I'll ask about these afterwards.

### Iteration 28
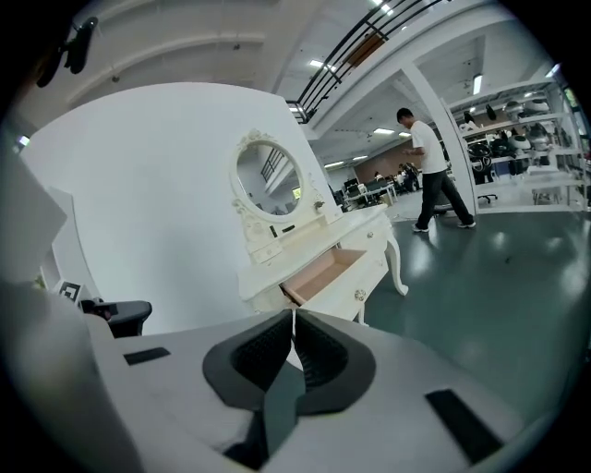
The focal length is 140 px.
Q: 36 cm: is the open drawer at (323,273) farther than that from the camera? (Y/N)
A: Y
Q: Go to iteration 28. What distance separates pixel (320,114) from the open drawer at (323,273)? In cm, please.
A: Around 342.4 cm

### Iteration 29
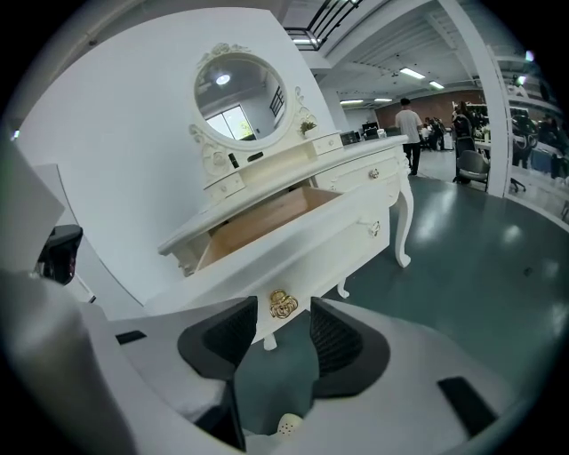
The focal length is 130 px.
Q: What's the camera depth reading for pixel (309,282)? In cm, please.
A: Around 15.6 cm
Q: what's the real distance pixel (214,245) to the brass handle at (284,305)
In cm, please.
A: Around 27.7 cm
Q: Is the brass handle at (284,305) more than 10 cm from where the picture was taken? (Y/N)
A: Y
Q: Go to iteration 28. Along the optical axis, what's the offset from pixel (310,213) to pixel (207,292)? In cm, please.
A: Around -27.4 cm
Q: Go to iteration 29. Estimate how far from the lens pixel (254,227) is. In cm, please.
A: Around 40.8 cm
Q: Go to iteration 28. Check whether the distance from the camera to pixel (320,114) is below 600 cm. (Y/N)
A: Y
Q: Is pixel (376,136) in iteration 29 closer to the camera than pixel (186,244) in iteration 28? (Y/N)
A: N
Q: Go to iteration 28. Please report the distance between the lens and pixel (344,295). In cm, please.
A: Around 35.5 cm
